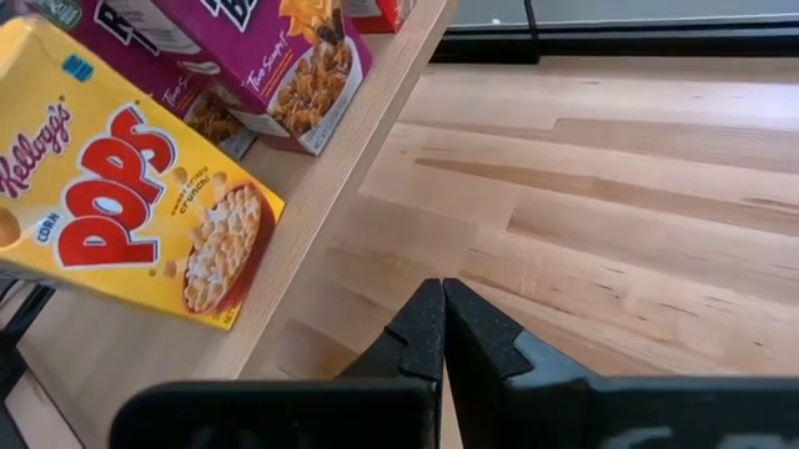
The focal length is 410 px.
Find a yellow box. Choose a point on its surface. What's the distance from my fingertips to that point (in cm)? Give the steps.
Where the fingertips would meet: pixel (446, 293), depth ~ 10.9 cm
Yellow box: pixel (140, 218), depth ~ 15.5 cm
Forward = object depth - fingertip depth = 15.5 - 10.9 = 4.6 cm
Right of the fingertips ~ -11.4 cm
Down from the fingertips ~ -2.1 cm
Distance = sqrt(forward**2 + right**2 + down**2) = sqrt(4.6**2 + (-11.4)**2 + (-2.1)**2) = 12.5 cm
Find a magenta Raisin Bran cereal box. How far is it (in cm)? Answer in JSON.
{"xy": [279, 55], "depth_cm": 19.2}
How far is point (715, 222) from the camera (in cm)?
26.3
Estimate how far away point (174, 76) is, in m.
0.214
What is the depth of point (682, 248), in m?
0.265
